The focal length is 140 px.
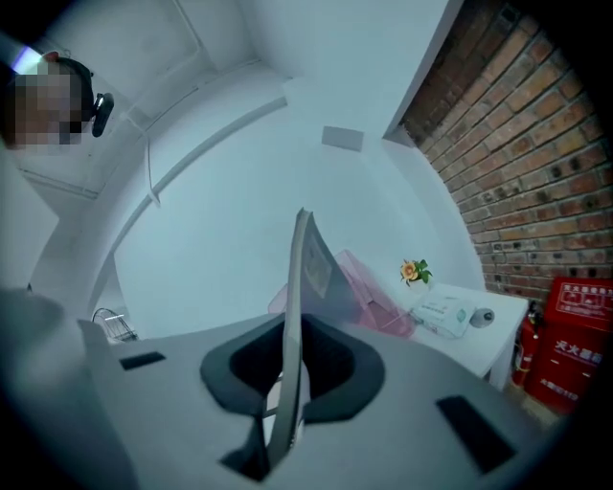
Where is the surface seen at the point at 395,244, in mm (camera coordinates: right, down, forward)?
(478, -15, 667)

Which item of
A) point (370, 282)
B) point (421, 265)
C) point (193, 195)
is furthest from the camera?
point (193, 195)

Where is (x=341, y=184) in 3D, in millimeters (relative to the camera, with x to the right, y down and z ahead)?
(211, -337, 719)

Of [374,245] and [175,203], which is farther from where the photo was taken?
[175,203]

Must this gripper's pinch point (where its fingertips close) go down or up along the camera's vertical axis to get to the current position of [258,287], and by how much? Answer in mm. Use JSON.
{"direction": "down", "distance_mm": 157}

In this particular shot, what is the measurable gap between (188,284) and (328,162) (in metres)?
1.121

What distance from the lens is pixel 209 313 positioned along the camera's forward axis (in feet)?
2.437

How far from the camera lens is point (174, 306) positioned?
769 millimetres

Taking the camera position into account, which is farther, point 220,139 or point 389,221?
point 220,139

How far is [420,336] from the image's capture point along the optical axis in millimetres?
283

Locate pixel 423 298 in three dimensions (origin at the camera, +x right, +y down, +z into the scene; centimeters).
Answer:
(38.5, 16.0, 36.4)

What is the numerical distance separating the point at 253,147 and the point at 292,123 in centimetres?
30.2

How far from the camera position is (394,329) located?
0.328 meters

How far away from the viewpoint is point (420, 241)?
62.2 cm

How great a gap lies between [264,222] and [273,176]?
10.60 inches

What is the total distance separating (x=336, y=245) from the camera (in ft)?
2.296

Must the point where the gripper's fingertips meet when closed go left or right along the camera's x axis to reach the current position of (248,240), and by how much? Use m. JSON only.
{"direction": "left", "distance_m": 0.276}

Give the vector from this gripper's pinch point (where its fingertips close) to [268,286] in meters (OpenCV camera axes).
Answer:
(-0.163, 0.149, 0.617)

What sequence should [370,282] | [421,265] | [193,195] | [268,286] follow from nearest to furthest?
[421,265] → [370,282] → [268,286] → [193,195]

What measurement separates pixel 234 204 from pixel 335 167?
0.605 meters

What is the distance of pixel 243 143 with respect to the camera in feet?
2.609

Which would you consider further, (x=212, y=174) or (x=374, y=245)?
(x=212, y=174)

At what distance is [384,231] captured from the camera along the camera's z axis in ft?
2.230

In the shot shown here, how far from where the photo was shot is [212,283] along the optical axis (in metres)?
0.751

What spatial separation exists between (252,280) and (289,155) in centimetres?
73.7

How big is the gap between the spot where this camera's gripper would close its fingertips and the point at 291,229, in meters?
0.640

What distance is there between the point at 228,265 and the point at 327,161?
800 mm
